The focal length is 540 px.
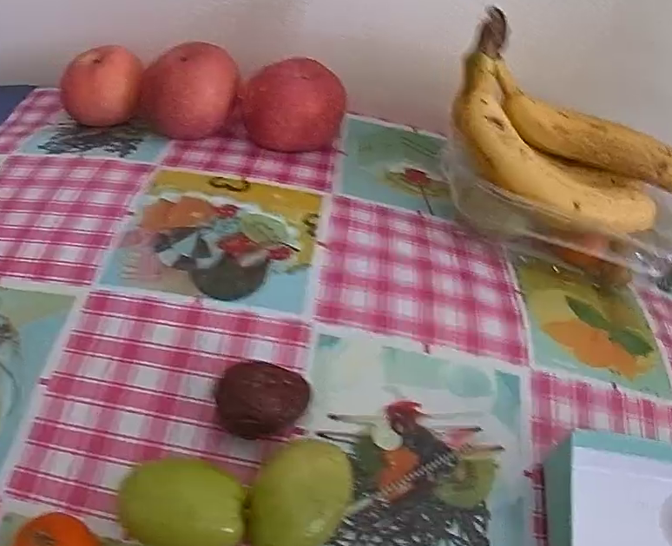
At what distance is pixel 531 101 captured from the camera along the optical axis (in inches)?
13.52

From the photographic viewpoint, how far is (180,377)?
248 mm

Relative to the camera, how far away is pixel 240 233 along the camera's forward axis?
32.2 centimetres

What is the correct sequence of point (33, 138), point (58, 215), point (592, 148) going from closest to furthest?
point (58, 215)
point (592, 148)
point (33, 138)

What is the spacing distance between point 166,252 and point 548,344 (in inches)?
9.15

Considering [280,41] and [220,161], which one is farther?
[280,41]

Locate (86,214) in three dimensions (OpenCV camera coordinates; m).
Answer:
(-0.156, -0.044, 0.315)

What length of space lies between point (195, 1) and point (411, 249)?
0.946 feet

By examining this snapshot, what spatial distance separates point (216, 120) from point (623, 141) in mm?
298

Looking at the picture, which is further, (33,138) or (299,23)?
(299,23)

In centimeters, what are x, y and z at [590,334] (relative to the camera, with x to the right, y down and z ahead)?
(16.7, 3.1, 32.1)

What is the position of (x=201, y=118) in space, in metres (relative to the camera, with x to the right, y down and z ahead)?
(-0.095, -0.120, 0.383)

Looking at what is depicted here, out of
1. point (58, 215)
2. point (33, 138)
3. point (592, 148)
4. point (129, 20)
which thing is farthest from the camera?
point (129, 20)

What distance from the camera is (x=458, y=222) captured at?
15.12 inches

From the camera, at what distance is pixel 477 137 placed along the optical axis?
0.322 m

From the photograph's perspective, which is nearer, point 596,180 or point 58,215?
point 58,215

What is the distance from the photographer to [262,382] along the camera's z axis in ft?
0.735

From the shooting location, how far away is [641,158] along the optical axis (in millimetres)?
344

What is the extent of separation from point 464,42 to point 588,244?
208mm

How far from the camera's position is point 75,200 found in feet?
1.065

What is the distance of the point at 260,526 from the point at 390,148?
33.7 centimetres

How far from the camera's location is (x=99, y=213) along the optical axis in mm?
318

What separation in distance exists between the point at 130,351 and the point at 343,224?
0.523 ft
